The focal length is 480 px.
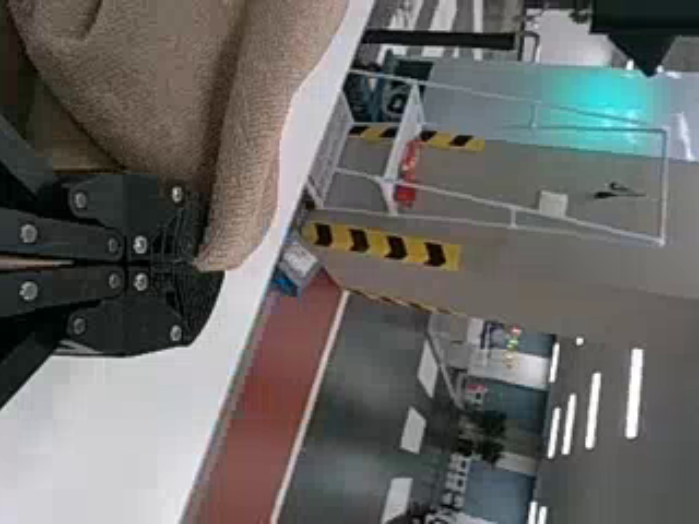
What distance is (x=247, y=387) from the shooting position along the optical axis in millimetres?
2190

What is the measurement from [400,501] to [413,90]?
21.818 ft

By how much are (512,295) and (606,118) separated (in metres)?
0.928

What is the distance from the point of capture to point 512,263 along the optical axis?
6.773ft

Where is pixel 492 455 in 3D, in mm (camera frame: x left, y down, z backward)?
(-4199, 5663, -13601)

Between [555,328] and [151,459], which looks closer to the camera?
[151,459]

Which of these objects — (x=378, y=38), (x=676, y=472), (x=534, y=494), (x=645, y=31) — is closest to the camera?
(x=645, y=31)

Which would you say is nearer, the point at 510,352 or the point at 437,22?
the point at 437,22

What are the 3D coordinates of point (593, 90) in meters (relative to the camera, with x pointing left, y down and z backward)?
(-1.265, -0.892, -2.361)

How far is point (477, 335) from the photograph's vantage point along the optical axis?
819.5cm

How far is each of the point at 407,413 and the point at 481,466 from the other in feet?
28.643

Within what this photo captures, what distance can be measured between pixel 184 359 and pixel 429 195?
6.529ft

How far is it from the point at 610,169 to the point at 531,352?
12.781 meters

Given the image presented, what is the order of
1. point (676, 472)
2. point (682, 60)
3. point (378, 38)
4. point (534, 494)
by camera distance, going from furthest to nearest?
point (534, 494)
point (682, 60)
point (676, 472)
point (378, 38)

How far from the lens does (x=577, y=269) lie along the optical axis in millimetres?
1968

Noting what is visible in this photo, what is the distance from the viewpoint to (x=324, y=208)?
240.6 centimetres

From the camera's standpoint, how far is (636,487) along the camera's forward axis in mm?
4920

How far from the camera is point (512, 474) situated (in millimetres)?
13288

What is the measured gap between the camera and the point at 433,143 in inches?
95.64

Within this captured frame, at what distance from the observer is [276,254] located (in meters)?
0.550

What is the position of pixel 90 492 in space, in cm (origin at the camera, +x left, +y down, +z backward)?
(19.2, 17.1, -36.5)

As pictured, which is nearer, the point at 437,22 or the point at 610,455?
the point at 437,22

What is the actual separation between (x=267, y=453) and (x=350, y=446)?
1.635 m
